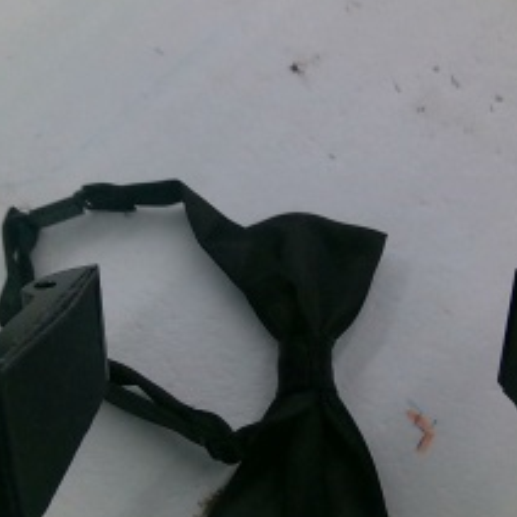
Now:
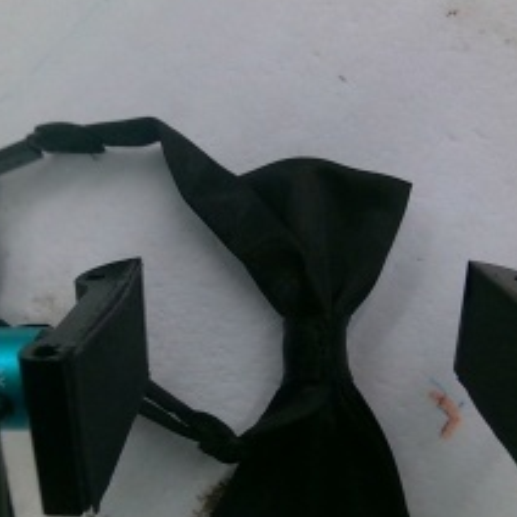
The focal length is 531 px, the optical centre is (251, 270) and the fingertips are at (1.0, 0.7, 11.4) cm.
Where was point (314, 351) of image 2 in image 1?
[303, 362]
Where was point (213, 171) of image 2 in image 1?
[224, 224]
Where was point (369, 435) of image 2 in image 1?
[353, 445]
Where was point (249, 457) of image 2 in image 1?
[246, 458]
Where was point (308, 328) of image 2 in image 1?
[298, 343]
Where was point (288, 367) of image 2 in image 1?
[281, 380]
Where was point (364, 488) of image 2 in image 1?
[347, 490]
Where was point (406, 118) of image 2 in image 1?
[383, 187]
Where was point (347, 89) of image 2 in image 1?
[336, 165]
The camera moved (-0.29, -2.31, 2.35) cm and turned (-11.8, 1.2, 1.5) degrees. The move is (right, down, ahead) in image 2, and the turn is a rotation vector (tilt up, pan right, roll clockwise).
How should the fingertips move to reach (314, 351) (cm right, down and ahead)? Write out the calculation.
Match in image 1: (303, 362)
Lens distortion: small
Without the rotation = (303, 362) rotated by (11.8, -1.2, -1.5) degrees = (292, 250)
Disparity in y = 250 - 351 = -101 px
Pixels from centre = 250 - 270 = -20 px
Depth = (focal length * move down - pixels from centre * move ahead) / disparity = (531 * (-2.31) - (-20) * 2.35) / (-101) = (-1226.61 - (-47)) / (-101) = -1179.61 / (-101) = 11.7 cm
Right of the camera = (x - centre x) * depth / focal length = (314 - 251) * 11.7 / 531 = 1.4 cm
Down from the camera = (y - centre y) * depth / focal length = (351 - 270) * 11.7 / 531 = 1.8 cm
Offset = (right, down, depth) - fingertips = (1.4, 1.8, 11.7) - (1.0, 0.7, 11.4) = (0.4, 1.1, 0.3) cm
Would the fingertips close on that exact spot? maybe
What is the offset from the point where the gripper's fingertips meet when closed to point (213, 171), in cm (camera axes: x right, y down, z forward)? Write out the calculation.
Match in image 1: (224, 224)
Lens distortion: small
Without the rotation = (224, 224) rotated by (11.8, -1.2, -1.5) degrees = (209, 111)
Disparity in y = 111 - 171 = -60 px
Pixels from centre = 111 - 270 = -159 px
Depth = (focal length * move down - pixels from centre * move ahead) / disparity = (531 * (-2.31) - (-159) * 2.35) / (-60) = (-1226.61 - (-373.65)) / (-60) = -852.96 / (-60) = 14.2 cm
Right of the camera = (x - centre x) * depth / focal length = (213 - 251) * 14.2 / 531 = -1.0 cm
Down from the camera = (y - centre y) * depth / focal length = (171 - 270) * 14.2 / 531 = -2.6 cm
Offset = (right, down, depth) - fingertips = (-1.0, -2.6, 14.2) - (1.0, 0.7, 11.4) = (-2.0, -3.3, 2.8) cm
Would the fingertips close on that exact spot? no
